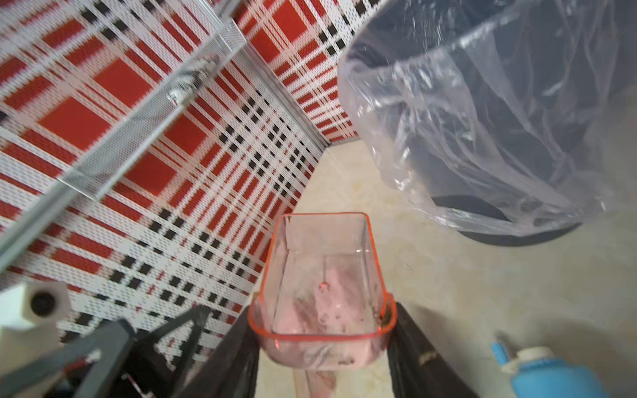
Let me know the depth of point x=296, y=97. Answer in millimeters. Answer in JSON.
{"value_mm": 722}

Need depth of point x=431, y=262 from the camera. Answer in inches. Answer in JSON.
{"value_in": 14.2}

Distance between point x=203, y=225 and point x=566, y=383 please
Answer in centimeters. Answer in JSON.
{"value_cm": 63.2}

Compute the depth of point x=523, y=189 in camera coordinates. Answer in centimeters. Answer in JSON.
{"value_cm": 18.7}

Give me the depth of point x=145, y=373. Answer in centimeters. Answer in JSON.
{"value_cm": 21.0}

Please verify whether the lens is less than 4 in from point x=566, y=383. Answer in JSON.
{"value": false}

